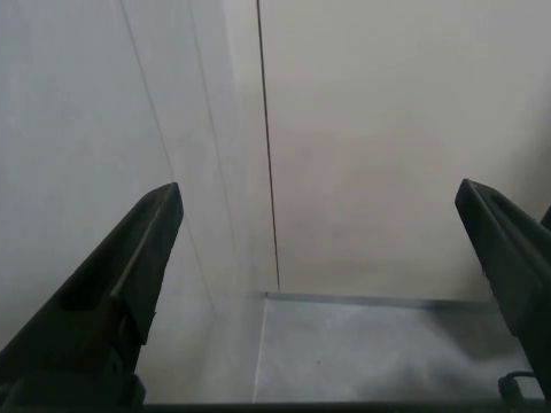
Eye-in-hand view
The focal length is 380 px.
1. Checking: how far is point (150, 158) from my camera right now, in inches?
about 8.9 in
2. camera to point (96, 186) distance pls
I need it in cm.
about 17.4 cm
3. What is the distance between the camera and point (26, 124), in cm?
about 13.2 cm
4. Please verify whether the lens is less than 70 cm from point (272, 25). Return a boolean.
true
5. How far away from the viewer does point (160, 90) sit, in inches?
about 9.2 in
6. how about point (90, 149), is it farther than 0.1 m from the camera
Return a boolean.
true
